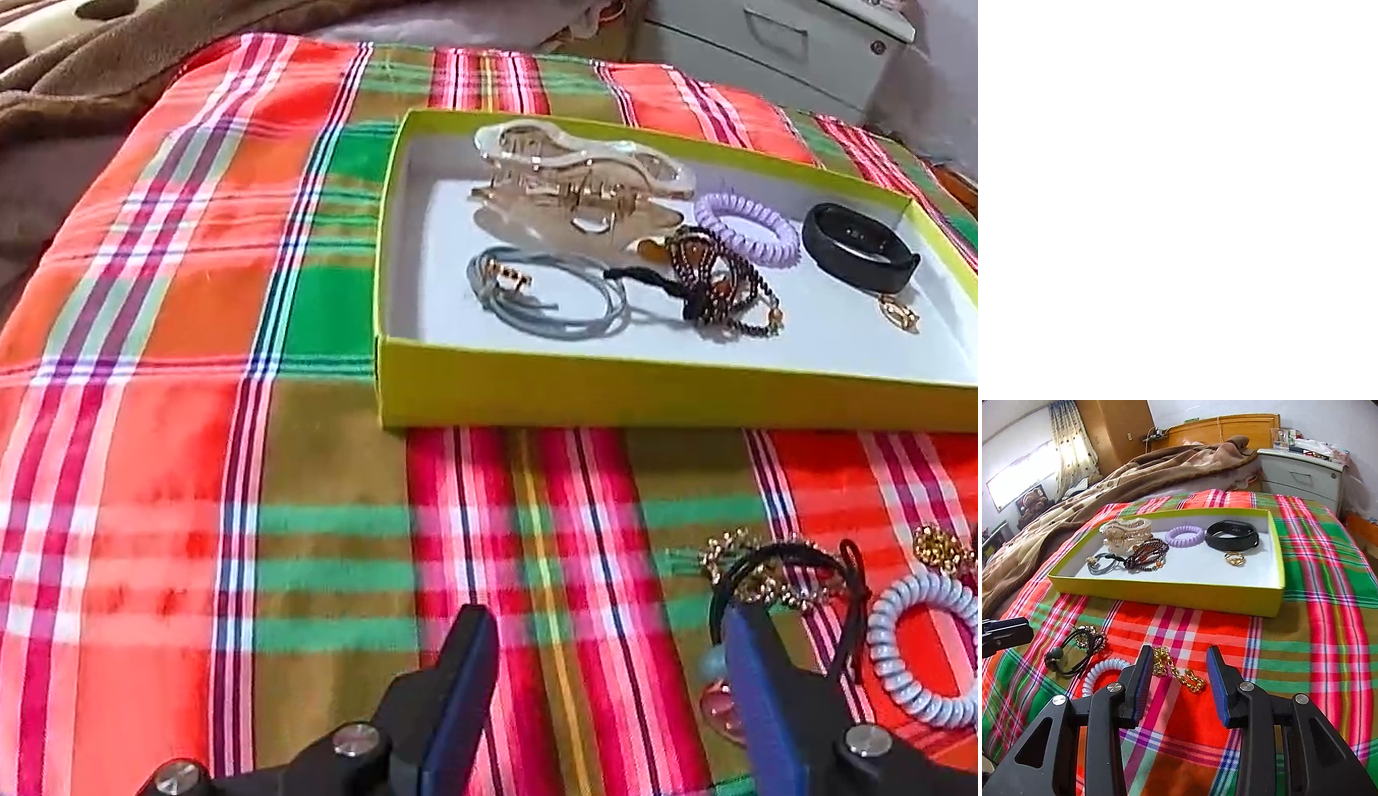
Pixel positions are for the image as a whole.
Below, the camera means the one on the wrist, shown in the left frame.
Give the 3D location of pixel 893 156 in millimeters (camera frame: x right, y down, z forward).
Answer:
(318, -210, 409)

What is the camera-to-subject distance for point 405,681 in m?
0.09

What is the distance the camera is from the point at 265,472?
0.17 m

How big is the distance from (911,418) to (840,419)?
36 mm

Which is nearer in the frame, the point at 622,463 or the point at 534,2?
the point at 622,463

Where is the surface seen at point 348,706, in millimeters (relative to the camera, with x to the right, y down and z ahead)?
(-36, 70, 131)

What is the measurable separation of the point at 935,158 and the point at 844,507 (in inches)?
47.80

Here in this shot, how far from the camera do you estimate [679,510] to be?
176 millimetres

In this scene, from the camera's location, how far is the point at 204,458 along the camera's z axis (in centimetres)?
16.7

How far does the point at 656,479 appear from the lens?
182 mm

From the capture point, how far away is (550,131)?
0.24m

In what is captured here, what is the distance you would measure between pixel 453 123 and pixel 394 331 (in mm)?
114

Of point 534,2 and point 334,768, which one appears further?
point 534,2

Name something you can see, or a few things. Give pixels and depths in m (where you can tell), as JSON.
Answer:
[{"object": "yellow-green tray", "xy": [700, 394], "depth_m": 0.177}, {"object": "grey cord bracelet", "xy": [547, 293]}, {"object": "pale blue coil tie", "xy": [935, 655]}]

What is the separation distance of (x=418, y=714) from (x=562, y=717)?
63 mm

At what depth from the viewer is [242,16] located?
0.43 m

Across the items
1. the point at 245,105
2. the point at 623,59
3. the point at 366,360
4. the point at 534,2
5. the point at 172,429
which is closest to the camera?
the point at 172,429

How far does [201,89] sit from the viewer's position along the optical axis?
12.60 inches
